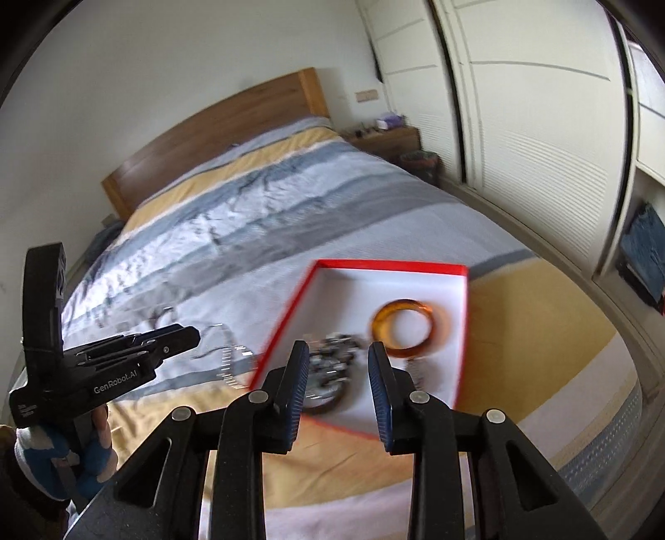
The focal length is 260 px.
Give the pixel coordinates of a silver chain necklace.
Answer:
[227, 362]

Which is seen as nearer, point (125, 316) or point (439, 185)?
point (125, 316)

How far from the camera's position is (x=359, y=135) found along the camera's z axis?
5.004ft

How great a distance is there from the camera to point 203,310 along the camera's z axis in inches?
16.43

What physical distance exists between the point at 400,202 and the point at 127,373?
511mm

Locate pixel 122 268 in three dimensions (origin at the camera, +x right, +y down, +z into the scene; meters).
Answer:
(-0.916, -0.062, 0.806)

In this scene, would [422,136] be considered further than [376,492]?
Yes

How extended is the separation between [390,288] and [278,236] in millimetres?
294

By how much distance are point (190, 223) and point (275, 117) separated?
109.5 centimetres

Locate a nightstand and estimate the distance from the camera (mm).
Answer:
(391, 139), 1453 mm

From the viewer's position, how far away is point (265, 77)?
129.8 centimetres

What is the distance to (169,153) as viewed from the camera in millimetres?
1385

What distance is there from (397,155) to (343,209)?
4.090 ft

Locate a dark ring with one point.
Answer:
(333,357)

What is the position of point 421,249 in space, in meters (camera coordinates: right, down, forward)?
(0.126, -0.050, 0.373)

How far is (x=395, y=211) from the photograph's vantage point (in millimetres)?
474

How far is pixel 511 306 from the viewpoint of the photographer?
0.26m

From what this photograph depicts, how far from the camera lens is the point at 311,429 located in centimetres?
23.0

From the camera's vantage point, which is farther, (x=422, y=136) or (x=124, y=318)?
(x=422, y=136)

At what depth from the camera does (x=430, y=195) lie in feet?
1.63

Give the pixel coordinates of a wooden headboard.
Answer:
[216, 137]

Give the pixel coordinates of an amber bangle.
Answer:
(410,332)
